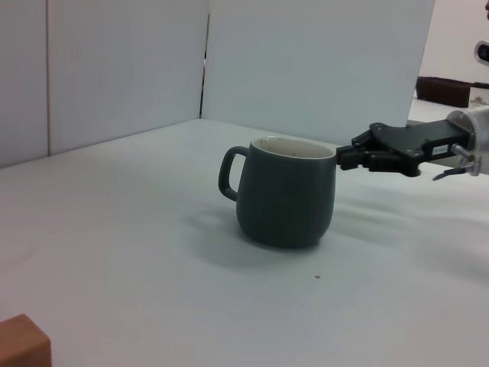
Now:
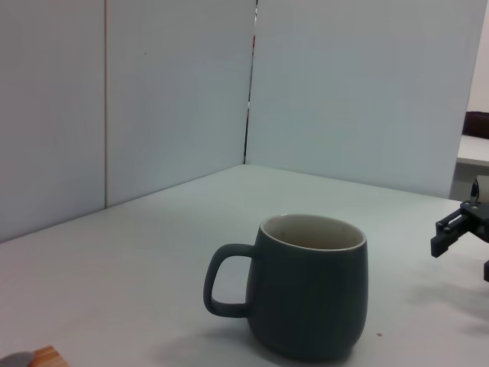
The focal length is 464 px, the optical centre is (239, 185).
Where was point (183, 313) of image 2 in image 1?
[126, 257]
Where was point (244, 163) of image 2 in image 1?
[199, 117]
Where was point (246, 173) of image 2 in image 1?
[202, 126]
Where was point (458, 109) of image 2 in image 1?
[412, 67]
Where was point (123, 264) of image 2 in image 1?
[65, 210]
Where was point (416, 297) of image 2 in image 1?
[358, 244]
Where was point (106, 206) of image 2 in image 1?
[49, 154]
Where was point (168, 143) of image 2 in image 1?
[118, 91]
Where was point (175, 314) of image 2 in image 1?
[117, 258]
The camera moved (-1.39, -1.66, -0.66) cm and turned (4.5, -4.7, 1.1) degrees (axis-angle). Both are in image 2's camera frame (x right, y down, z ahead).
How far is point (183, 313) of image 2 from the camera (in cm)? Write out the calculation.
Match in image 1: (126, 257)
Lens distortion: small
Without the rotation = (126, 257) rotated by (-4.5, 4.7, -1.1) degrees = (166, 295)
Shift in y = 295 − 313 = -18 px
Pixels from centre = 295 − 185 = 110 px
Depth = (focal length × move down − pixels from centre × move ahead) ÷ shift = (464 × (-1.66) − 110 × (-0.66)) ÷ (-18) = (-770.24 − (-72.6)) ÷ (-18) = -697.64 ÷ (-18) = 38.8 cm
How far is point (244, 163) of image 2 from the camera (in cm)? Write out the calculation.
Match in image 1: (199, 117)
Lens distortion: small
Without the rotation = (199, 117) rotated by (-4.5, 4.7, -1.1) degrees = (236, 154)
Shift in y = 154 − 163 = -9 px, too small to triangulate
Depth by eye ≈ 96.1 cm
